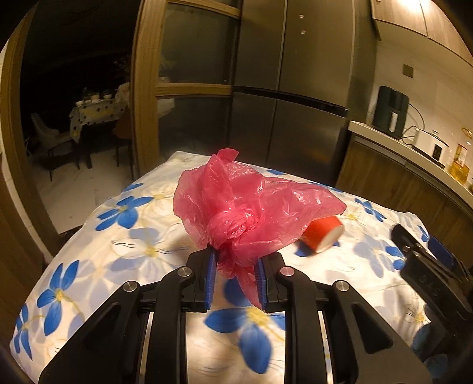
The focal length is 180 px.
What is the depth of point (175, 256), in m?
0.197
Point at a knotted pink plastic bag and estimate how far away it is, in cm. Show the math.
Pixel: (245, 207)
Endpoints: (198, 167), (288, 244)
Apparent span = sqrt((288 - 198)^2 + (244 - 167)^2) = 118 px
Physical span: about 7.0 cm
Distance from the camera = focal length * physical span / apparent span = 180 * 7.0 / 118 = 10.7 cm
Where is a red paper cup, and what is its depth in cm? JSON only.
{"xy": [322, 235], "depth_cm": 20.4}
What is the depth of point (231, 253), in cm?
9.6
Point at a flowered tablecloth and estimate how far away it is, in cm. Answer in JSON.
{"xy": [118, 236], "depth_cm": 20.3}
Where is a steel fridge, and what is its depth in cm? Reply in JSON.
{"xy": [296, 103], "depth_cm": 76.5}
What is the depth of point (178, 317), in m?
0.051
